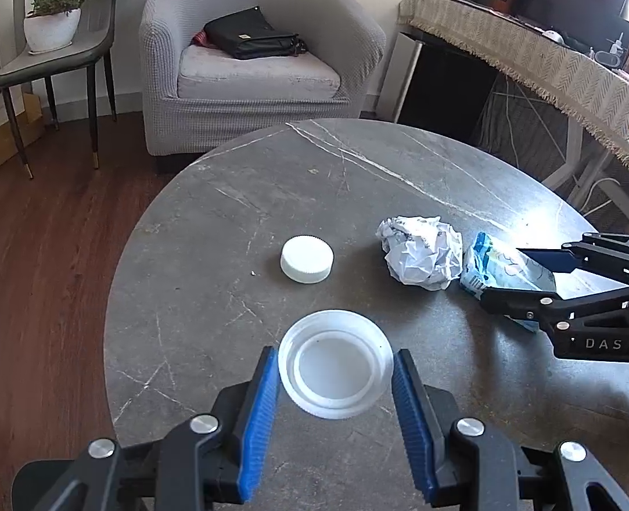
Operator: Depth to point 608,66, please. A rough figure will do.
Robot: In camera coordinates, point 608,66 has a depth of 60 cm.
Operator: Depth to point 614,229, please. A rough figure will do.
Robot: In camera coordinates, point 614,229 has a depth of 86 cm.
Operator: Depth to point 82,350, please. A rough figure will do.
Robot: In camera coordinates, point 82,350 has a depth of 65 cm.
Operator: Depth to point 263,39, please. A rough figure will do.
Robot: In camera coordinates, point 263,39 has a depth of 100 cm.
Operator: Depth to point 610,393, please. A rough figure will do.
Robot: In camera coordinates, point 610,393 has a depth of 18 cm.
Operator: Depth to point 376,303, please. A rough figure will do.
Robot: In camera coordinates, point 376,303 has a depth of 21 cm.
